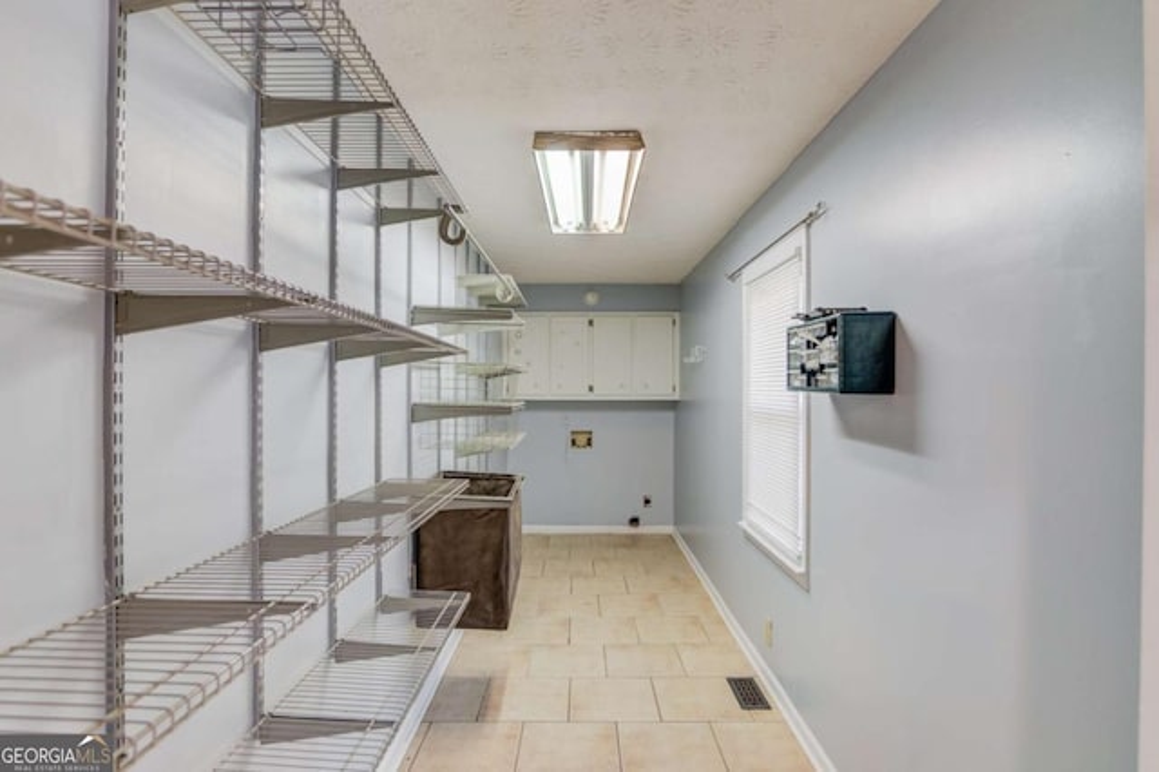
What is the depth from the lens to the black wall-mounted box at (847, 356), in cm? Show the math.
Opposite edges: (785, 351), (895, 351)
True size across the view: about 33.3 cm
Apparent size = 895 - 785 = 110 px
Focal length: about 580 px
Depth = focal length * true size / apparent size = 580 * 33.3 / 110 = 175.6 cm
